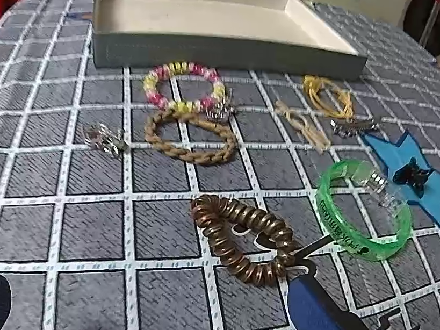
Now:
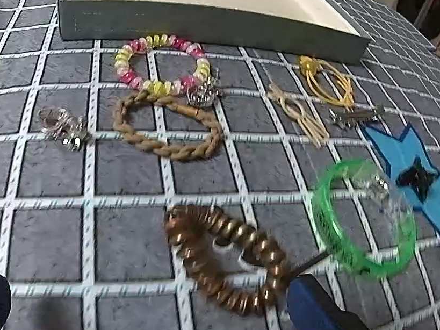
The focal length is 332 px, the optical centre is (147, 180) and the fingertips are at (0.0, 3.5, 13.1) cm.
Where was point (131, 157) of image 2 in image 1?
[161, 163]
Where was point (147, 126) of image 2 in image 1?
[174, 138]
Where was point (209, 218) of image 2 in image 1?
[228, 207]
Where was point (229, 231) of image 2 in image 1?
[245, 217]
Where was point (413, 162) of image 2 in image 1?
[409, 162]
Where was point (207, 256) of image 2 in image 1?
[227, 236]
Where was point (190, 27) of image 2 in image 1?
[206, 55]
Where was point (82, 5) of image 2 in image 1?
[112, 37]
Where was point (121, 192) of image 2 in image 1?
[154, 189]
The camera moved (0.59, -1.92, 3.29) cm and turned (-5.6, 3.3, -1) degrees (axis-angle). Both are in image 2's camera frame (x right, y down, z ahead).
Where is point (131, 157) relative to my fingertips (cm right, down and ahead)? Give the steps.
In image 1: (161, 163)
Lens distortion: small
Without the rotation = (161, 163) rotated by (5.6, -3.3, 1) degrees = (142, 130)
Disparity in y = 130 - 157 = -27 px
Pixels from centre = 130 - 180 = -50 px
Depth = (focal length * move down - pixels from centre * move ahead) / disparity = (332 * (-1.92) - (-50) * 3.29) / (-27) = (-637.44 - (-164.5)) / (-27) = -472.94 / (-27) = 17.5 cm
Right of the camera = (x - centre x) * depth / focal length = (131 - 147) * 17.5 / 332 = -0.8 cm
Down from the camera = (y - centre y) * depth / focal length = (157 - 180) * 17.5 / 332 = -1.2 cm
From the fingertips = (right, down, depth) - fingertips = (-0.8, -1.2, 17.5) - (0.0, 3.5, 13.1) = (-0.8, -4.7, 4.4) cm
Between the fingers? no
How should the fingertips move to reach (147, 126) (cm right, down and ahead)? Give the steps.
In image 1: (174, 138)
Lens distortion: small
Without the rotation = (174, 138) rotated by (5.6, -3.3, 1) degrees = (156, 105)
Disparity in y = 105 - 126 = -21 px
Pixels from centre = 105 - 180 = -75 px
Depth = (focal length * move down - pixels from centre * move ahead) / disparity = (332 * (-1.92) - (-75) * 3.29) / (-21) = (-637.44 - (-246.75)) / (-21) = -390.69 / (-21) = 18.6 cm
Right of the camera = (x - centre x) * depth / focal length = (147 - 147) * 18.6 / 332 = 0.0 cm
Down from the camera = (y - centre y) * depth / focal length = (126 - 180) * 18.6 / 332 = -3.0 cm
From the fingertips = (right, down, depth) - fingertips = (0.0, -3.0, 18.6) - (0.0, 3.5, 13.1) = (0.0, -6.5, 5.5) cm
Between the fingers? no
